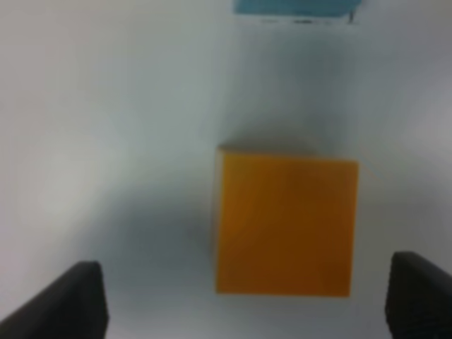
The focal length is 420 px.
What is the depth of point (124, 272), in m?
0.15
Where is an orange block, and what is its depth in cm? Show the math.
Pixel: (284, 213)
Endpoints: (278, 294), (288, 156)
Size in the image = √((288 - 278)² + (294 - 156)²) = 138 px
Physical size ≈ 3.8 cm
Depth = focal length · physical size / size in the image = 420 · 3.8 / 138 = 11.6 cm
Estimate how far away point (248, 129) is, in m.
0.15
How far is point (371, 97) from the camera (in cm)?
15.3
